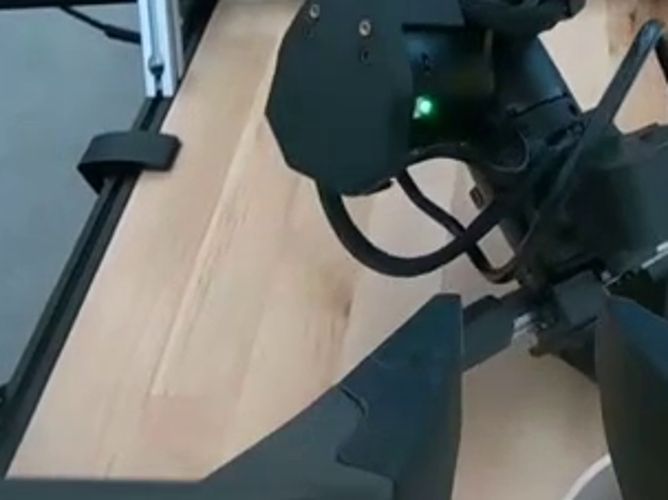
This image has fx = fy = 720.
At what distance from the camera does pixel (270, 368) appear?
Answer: 359 millimetres.
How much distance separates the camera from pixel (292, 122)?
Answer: 224 millimetres.
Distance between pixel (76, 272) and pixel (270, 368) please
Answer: 135 millimetres.
